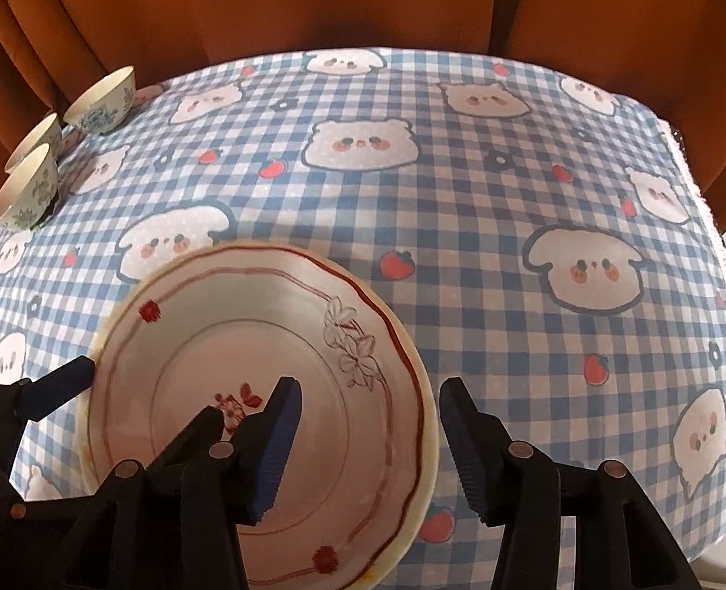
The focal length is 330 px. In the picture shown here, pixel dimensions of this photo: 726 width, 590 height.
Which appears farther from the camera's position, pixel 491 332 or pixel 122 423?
pixel 491 332

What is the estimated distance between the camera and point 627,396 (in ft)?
0.560

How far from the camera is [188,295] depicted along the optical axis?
6.44 inches

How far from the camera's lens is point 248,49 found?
1.208ft

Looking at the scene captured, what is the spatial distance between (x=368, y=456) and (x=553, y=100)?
0.441m

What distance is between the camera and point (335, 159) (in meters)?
0.270

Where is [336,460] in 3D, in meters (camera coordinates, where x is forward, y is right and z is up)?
(0.141, -0.012, -0.076)

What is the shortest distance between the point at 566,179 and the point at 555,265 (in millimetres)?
106

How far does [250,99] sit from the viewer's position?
1.085 feet

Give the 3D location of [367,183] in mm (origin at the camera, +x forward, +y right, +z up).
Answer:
(255, 3, 89)

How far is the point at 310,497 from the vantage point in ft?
0.444

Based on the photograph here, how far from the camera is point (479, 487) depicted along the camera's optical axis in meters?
0.064

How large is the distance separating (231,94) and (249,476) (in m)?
0.428

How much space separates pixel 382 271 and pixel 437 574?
0.637ft

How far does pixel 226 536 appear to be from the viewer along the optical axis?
0.156 ft

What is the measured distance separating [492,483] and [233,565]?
0.183 feet

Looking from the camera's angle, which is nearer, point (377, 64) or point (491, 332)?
point (491, 332)

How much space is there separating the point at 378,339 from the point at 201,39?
0.509 m

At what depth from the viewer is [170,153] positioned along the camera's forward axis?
29.5cm

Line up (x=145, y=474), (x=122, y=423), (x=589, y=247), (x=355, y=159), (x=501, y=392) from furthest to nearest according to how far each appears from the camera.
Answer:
(x=355, y=159) > (x=589, y=247) > (x=501, y=392) > (x=122, y=423) > (x=145, y=474)

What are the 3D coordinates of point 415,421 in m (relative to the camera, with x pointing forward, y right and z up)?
(0.124, 0.021, -0.050)

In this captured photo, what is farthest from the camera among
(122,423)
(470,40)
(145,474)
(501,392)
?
(470,40)

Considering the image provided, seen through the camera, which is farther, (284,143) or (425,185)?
(284,143)
